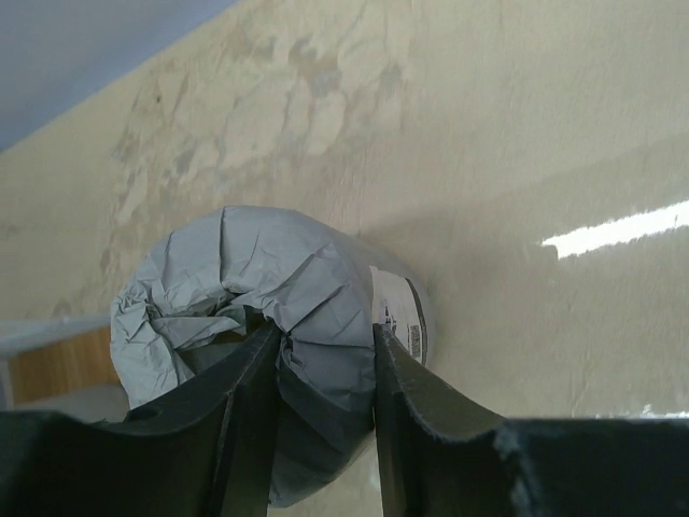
### Tell me how far it is between point (327, 320) and the grey paper towel at (280, 312). Use centimetres. Tell me briefly.
Just about 1.4 cm.

### Tell me how far it is between point (383, 149) and point (60, 233). Use centimetres. Tell me briefly.
Just about 31.0 cm.

### Tell me how far it is between point (343, 306) and point (42, 232). Use centimetres. Tell me briefly.
Just about 38.6 cm.

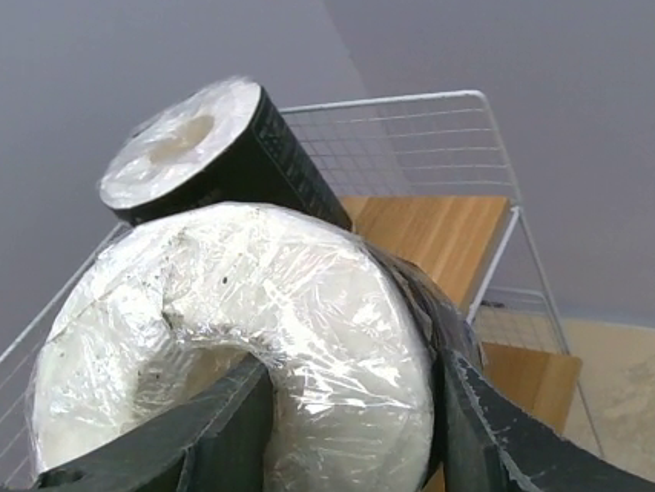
### Tell me how far it is between the black-wrapped paper towel roll at (246, 331) and point (456, 406). Use centimetres. Tell me briefly.
Just about 4.4 cm.

### Tell me how far it is between point (226, 124) and point (364, 147). Use centimetres. Tell me briefly.
Just about 36.6 cm.

### Tell me how far it is between point (240, 439) and point (94, 78). Use centimetres. Tell me briefly.
Just about 38.5 cm.

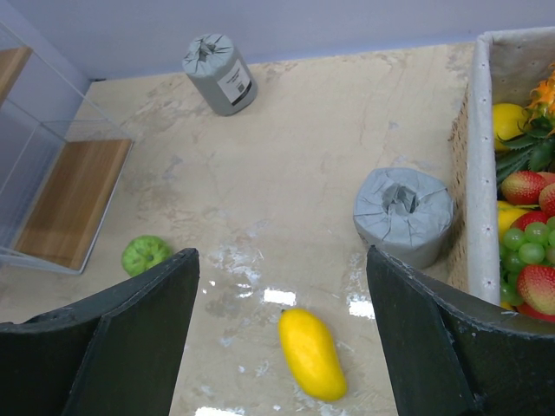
### Tell me how far it is between point (343, 213) and the green fruit at (145, 255). Use centimetres. Tell me briefly.
Just about 31.6 cm.

### Tell me how far it is between point (257, 368) and point (429, 340). Use centimetres. Tell me briefly.
Just about 43.7 cm.

### Tell me how far it is between the yellow mango at (310, 351) and point (310, 233). Use centimetres. Tell me briefly.
Just about 18.3 cm.

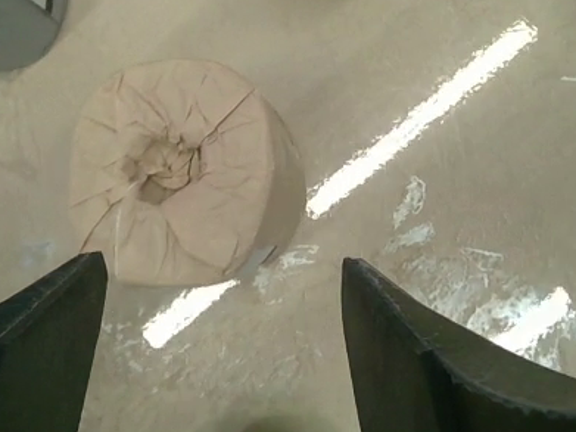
### Tell me how far it is between point (522, 30) and point (204, 301). Use centimetres. Tell me briefly.
Just about 25.4 cm.

### Tell me how far it is between point (461, 257) and the tan roll at (186, 177). Use centimetres. Tell me briefly.
Just about 17.9 cm.

### Tell me how far it is between point (140, 403) and point (407, 143). Use centimetres. Tell me briefly.
Just about 23.0 cm.

